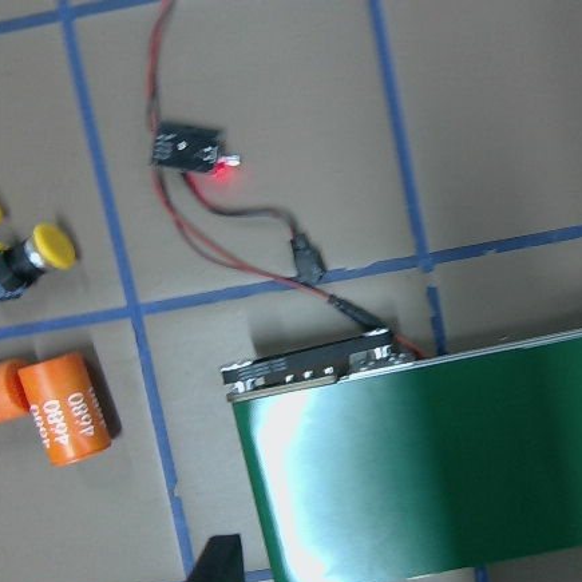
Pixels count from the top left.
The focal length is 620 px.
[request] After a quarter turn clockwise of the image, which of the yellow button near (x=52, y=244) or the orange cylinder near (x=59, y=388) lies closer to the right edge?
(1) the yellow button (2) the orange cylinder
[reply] 1
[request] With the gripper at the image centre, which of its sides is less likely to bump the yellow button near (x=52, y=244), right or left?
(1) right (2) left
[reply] 1
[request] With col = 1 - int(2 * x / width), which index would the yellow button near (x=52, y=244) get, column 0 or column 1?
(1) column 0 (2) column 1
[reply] 2
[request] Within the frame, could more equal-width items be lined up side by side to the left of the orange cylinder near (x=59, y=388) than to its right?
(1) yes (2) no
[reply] 2
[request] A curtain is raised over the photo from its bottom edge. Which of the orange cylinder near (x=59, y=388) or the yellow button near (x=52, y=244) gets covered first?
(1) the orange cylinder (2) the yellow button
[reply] 1
